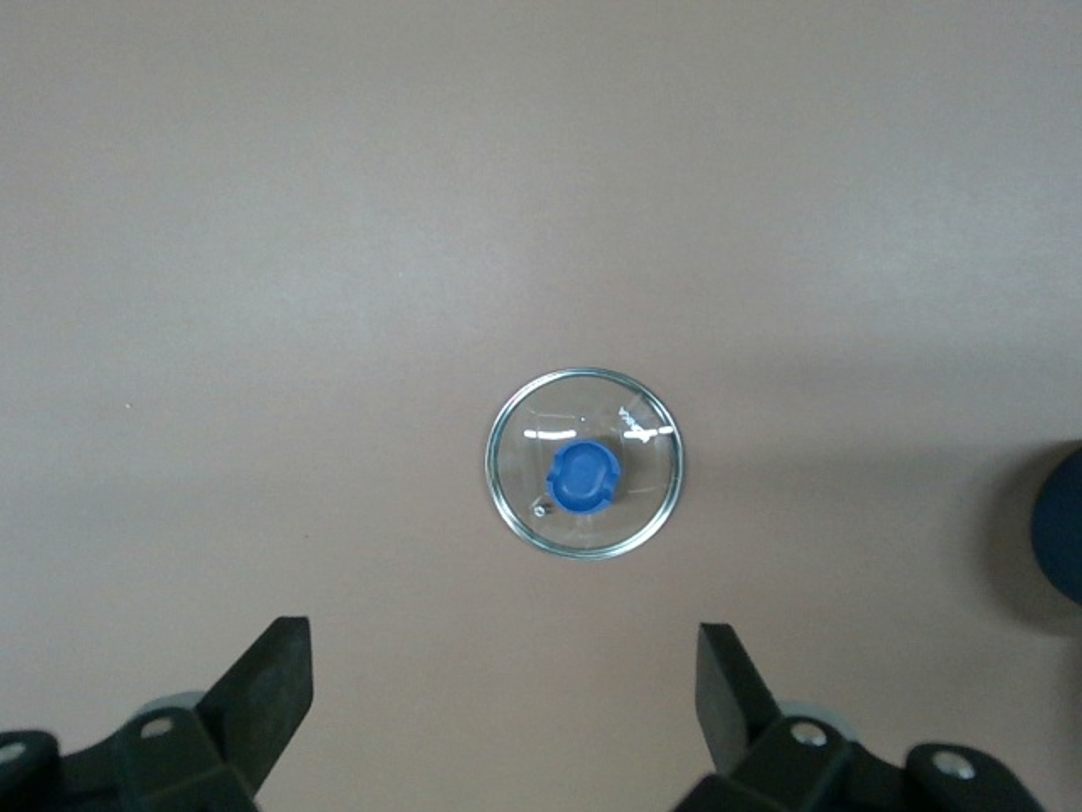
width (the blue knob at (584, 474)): 53 mm
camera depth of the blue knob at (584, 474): 524 mm
